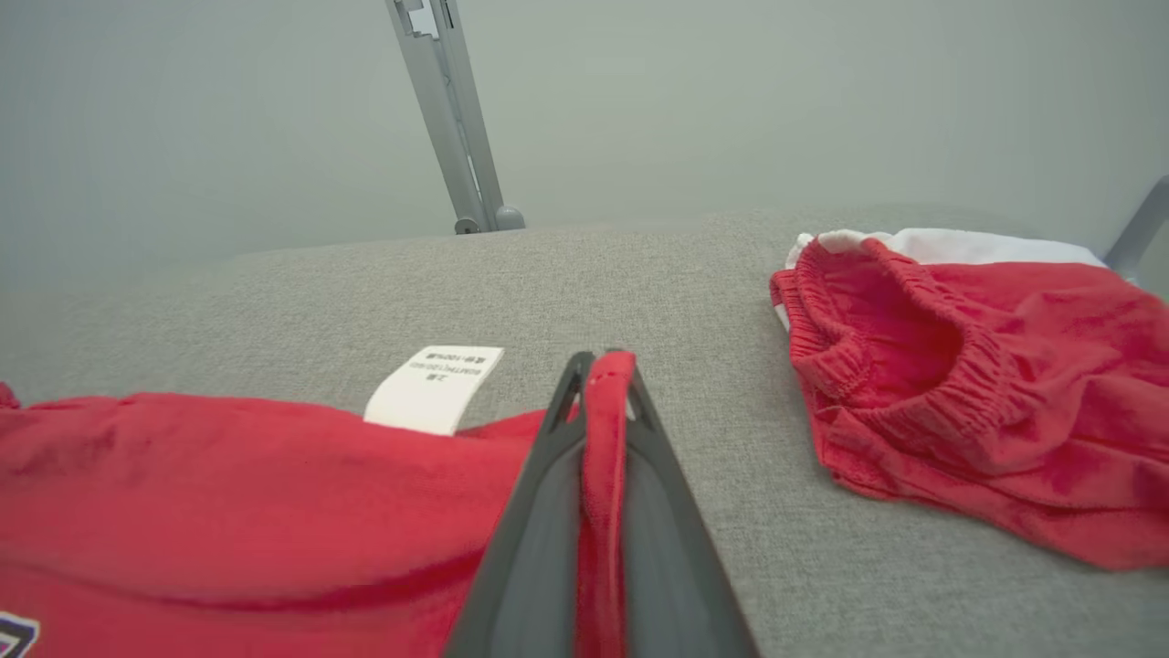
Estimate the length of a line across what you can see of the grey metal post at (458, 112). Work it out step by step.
Actual span ~ 7.6 cm
Edges: (424, 123), (479, 106)
Span in pixels = sqrt((479 - 424)**2 + (123 - 106)**2) = 58 px
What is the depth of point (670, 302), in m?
0.255
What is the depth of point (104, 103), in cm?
55.8
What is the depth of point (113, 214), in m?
0.667
